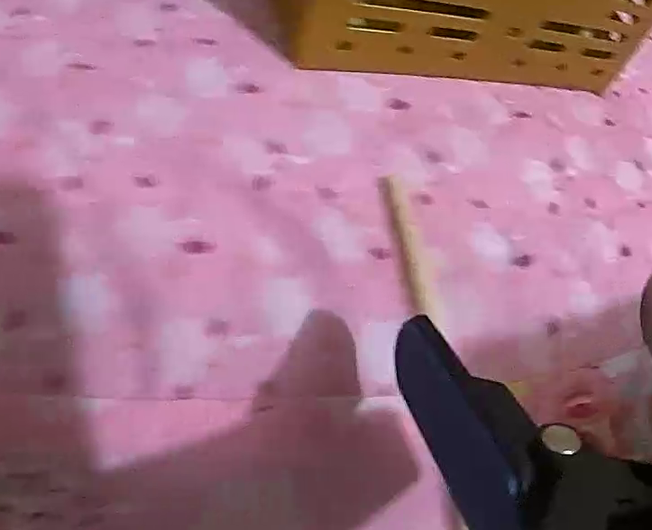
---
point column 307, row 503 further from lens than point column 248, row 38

no

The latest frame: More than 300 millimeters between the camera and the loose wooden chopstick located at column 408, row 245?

no

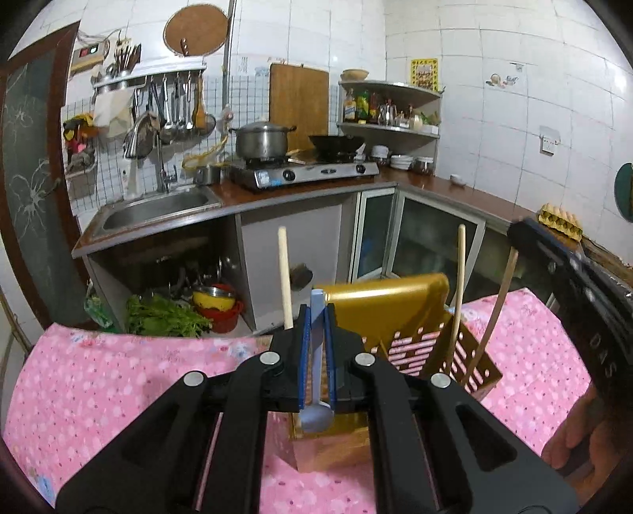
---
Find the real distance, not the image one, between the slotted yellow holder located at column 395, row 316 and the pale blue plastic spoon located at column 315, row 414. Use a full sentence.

The straight-line distance between the slotted yellow holder located at column 395, row 316 and the pale blue plastic spoon located at column 315, row 414 is 95 millimeters.

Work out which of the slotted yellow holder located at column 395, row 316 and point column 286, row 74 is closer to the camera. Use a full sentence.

In the comparison between the slotted yellow holder located at column 395, row 316 and point column 286, row 74, the closer to the camera is the slotted yellow holder located at column 395, row 316.

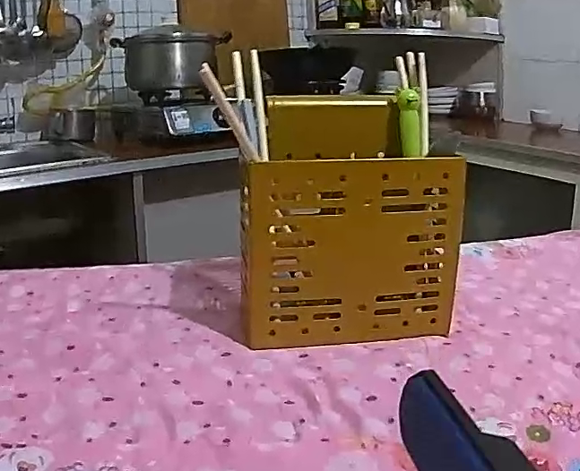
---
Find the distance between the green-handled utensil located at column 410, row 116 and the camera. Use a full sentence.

The green-handled utensil located at column 410, row 116 has a depth from the camera of 413 millimeters.

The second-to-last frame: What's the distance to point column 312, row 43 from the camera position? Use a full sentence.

The camera sees point column 312, row 43 at a depth of 1167 millimeters.

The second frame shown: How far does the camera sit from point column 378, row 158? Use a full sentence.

Relative to the camera, point column 378, row 158 sits at a depth of 1682 millimeters.

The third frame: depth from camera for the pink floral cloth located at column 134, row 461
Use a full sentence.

Relative to the camera, the pink floral cloth located at column 134, row 461 sits at a depth of 251 millimeters.

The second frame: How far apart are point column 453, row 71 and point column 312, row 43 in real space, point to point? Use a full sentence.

Taking depth into account, point column 453, row 71 and point column 312, row 43 are 994 millimeters apart.

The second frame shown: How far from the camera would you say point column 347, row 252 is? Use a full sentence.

The distance between the camera and point column 347, row 252 comes out to 1308 millimeters.

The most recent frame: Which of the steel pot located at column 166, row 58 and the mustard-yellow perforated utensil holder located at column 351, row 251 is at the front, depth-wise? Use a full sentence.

The steel pot located at column 166, row 58 and the mustard-yellow perforated utensil holder located at column 351, row 251 differ in depth, and the closer of them is the mustard-yellow perforated utensil holder.

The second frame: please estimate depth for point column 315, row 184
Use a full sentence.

From the look of it, point column 315, row 184 is 1039 millimeters from the camera.

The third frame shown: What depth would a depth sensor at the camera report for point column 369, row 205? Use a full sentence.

The camera sees point column 369, row 205 at a depth of 361 millimeters.

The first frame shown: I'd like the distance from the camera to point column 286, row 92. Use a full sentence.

The image puts point column 286, row 92 at a depth of 172 millimeters.

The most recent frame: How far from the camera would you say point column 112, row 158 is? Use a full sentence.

Point column 112, row 158 is at a depth of 1076 millimeters.

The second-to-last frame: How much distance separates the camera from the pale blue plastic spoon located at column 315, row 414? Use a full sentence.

The range from the camera to the pale blue plastic spoon located at column 315, row 414 is 102 millimeters.

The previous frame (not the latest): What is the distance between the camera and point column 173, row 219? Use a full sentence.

The depth at point column 173, row 219 is 679 millimeters.

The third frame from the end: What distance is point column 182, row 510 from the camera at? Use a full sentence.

The range from the camera to point column 182, row 510 is 118 millimeters.

